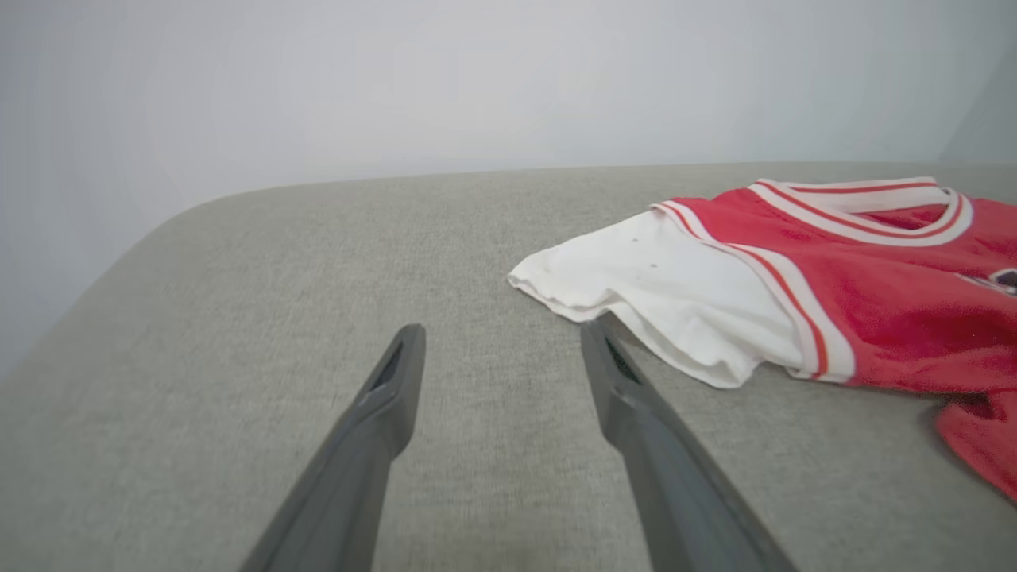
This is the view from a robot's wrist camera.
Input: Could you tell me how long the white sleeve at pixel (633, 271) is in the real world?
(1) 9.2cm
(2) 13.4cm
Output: 2
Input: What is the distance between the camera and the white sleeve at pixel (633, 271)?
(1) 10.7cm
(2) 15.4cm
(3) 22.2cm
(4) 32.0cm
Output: 3
